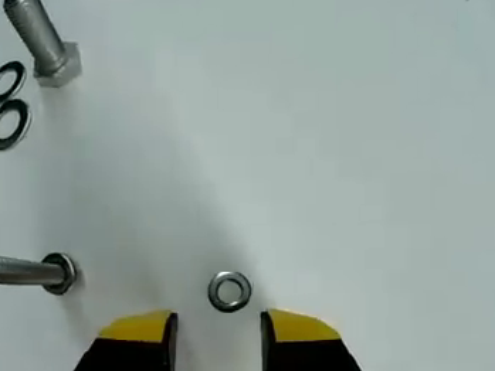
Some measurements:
Question: Jaw opening for the small washer at pixel <227, 276> in cm? Round it. Digits only.
Answer: 2

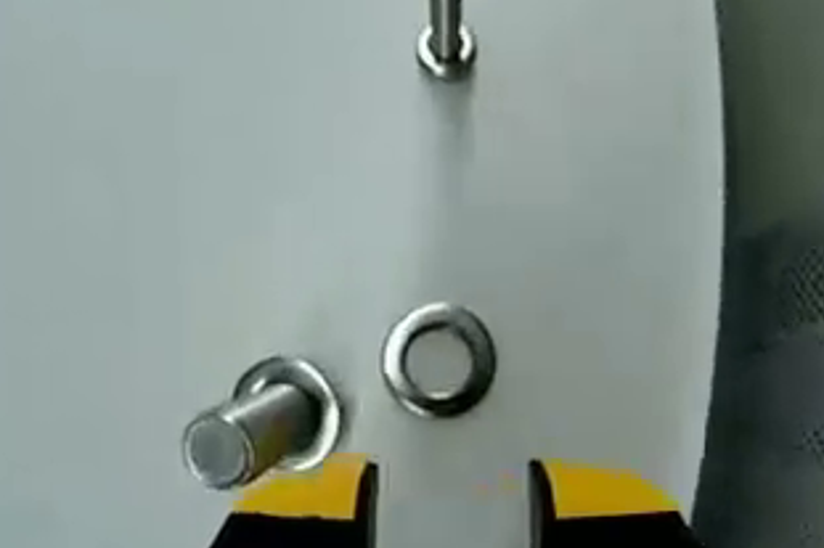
Question: Jaw opening for the silver steel washer at pixel <441, 316> in cm? Round it. Digits only.
Answer: 4

